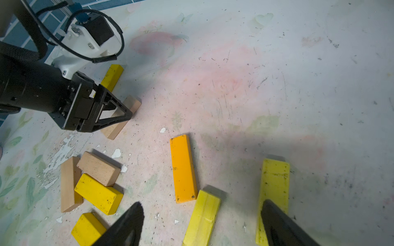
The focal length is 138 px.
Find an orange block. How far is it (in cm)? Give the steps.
Pixel: (182, 168)
Opposite edges: (172, 170), (194, 167)
Size in pixels = √((194 - 172)² + (170 - 167)²) = 22 px
True size ≈ 3.2 cm
Distance = focal length · true size / size in pixels = 138 · 3.2 / 22 = 20.1 cm
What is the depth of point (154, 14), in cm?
40.8
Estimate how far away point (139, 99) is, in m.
0.300
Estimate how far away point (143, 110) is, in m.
0.285
